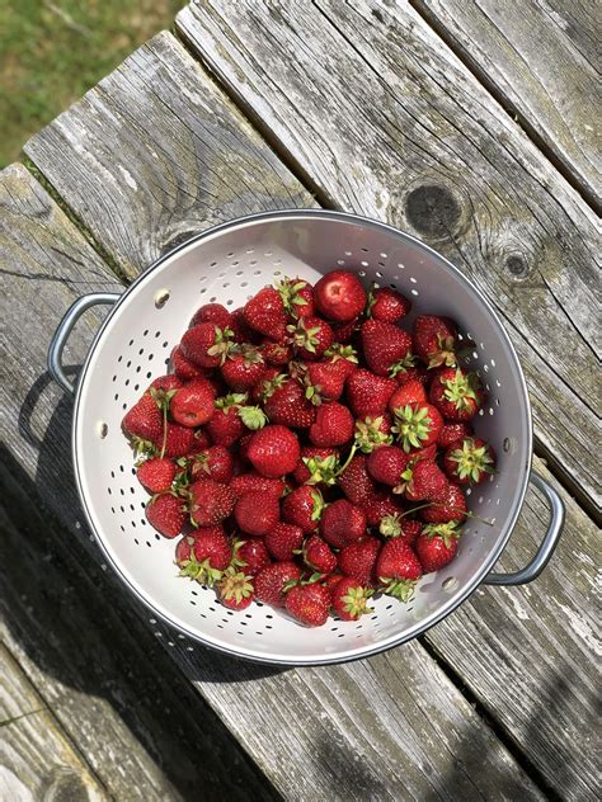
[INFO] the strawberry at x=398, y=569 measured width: 0.028m
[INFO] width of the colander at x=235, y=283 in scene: 0.281m
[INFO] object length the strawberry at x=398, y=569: 0.039m
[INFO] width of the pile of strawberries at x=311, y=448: 0.226m
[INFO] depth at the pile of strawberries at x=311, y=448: 0.817m
